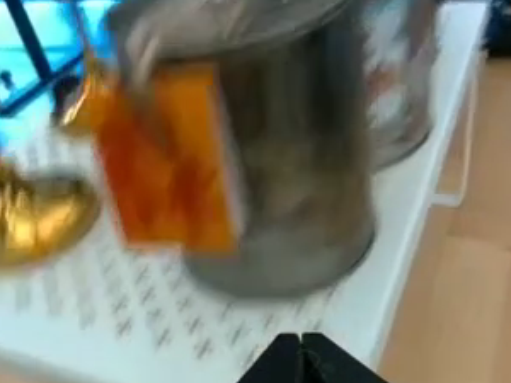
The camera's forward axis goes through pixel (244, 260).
Write the position of the orange tag relative to the camera as x, y, z, in inches, using the axes x right, y down, z forward.
=> (-0.8, -1.1, 5.6)
